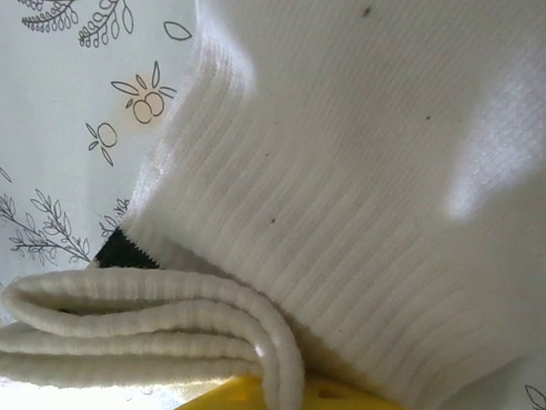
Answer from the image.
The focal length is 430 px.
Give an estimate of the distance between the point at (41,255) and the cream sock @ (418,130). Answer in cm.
roughly 11.1 cm
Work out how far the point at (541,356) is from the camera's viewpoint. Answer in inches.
roughly 2.8 in
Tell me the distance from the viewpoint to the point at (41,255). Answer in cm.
roughly 12.6 cm
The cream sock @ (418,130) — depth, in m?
roughly 0.067 m
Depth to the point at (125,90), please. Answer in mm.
roughly 96 mm
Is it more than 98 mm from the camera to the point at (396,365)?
no
